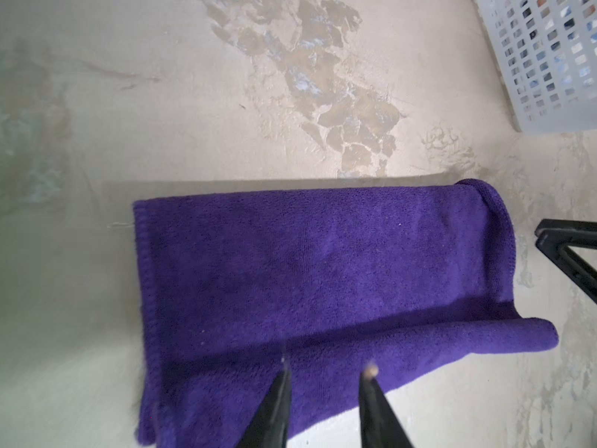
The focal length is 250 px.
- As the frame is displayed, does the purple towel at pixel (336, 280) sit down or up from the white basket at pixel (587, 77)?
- down
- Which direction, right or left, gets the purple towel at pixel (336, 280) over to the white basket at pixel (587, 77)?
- right
